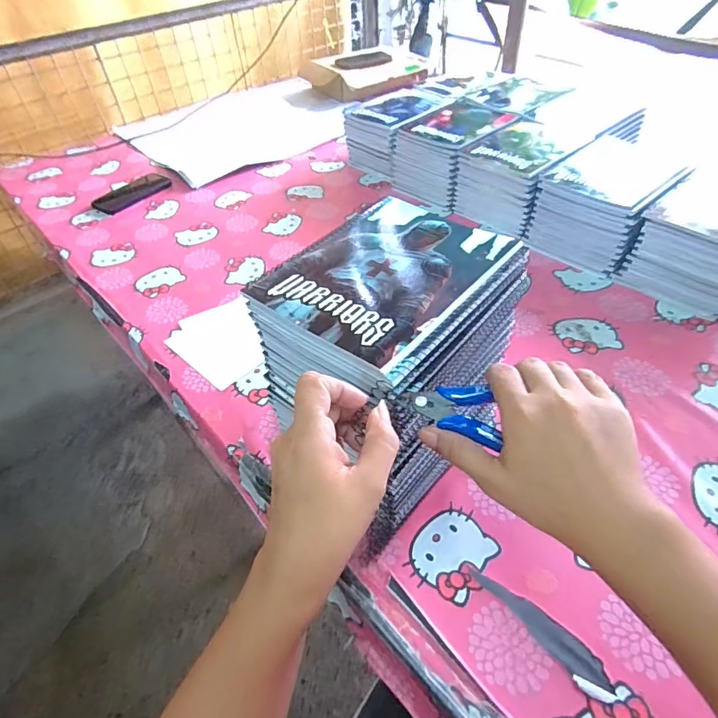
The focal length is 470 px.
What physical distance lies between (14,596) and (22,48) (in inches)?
58.48

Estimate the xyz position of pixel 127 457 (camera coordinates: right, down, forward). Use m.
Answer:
(-0.785, 0.332, 1.582)

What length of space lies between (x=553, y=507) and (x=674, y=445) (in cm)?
35.9

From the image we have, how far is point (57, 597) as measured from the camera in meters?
1.33

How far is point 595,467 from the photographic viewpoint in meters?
0.25

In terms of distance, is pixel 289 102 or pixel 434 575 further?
pixel 289 102

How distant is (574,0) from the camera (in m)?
1.77

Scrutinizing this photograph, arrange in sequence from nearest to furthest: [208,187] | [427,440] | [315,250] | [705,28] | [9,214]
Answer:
[427,440] < [315,250] < [208,187] < [9,214] < [705,28]

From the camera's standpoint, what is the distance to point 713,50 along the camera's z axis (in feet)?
4.87

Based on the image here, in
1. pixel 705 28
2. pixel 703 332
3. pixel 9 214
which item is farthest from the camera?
pixel 705 28

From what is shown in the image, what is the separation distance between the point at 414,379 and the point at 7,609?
1.60 metres

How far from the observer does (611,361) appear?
24.24 inches

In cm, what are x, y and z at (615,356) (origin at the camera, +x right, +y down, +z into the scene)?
(34.1, -0.4, 62.2)

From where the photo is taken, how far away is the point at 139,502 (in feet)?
4.82

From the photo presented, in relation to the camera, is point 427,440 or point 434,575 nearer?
point 427,440

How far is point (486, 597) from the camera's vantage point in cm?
42.0

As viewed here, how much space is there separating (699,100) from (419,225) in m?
1.73

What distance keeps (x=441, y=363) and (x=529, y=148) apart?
65.2 centimetres

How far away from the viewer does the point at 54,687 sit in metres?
1.23

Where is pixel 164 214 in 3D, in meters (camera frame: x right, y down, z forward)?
(-0.401, -0.299, 0.966)

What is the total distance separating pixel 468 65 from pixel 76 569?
96.32 inches

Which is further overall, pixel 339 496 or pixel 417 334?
pixel 417 334

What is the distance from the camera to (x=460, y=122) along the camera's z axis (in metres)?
0.93
